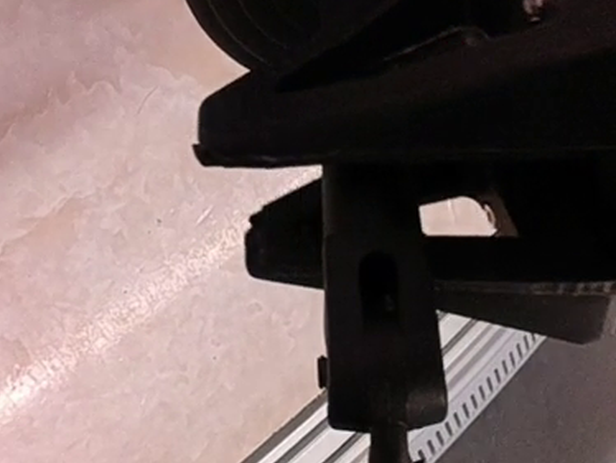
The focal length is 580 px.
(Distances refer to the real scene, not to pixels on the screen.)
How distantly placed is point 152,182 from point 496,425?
1.222ft

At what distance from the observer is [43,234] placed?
0.850 feet

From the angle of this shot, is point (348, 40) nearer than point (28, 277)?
Yes

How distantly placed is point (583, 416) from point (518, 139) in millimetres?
621

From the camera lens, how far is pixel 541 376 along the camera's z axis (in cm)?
51.4

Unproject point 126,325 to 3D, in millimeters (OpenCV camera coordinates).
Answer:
(-94, 48, 289)

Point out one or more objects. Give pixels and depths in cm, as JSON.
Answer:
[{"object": "phone stand", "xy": [379, 302], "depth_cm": 8.6}]

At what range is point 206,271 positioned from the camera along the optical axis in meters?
0.31

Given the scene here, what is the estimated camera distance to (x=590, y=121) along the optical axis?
0.07m

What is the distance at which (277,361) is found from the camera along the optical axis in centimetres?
34.5

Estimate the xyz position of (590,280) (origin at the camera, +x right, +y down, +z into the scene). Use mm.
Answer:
(51, 10, 98)

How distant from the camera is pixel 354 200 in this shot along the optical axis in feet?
0.31

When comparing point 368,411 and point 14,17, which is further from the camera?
point 14,17

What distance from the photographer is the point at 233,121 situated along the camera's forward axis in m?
0.10

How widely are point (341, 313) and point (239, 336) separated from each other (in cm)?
25.4

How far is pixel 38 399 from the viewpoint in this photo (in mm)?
268

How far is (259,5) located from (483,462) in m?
0.45

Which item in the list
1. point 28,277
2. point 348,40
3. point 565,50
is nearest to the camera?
point 565,50
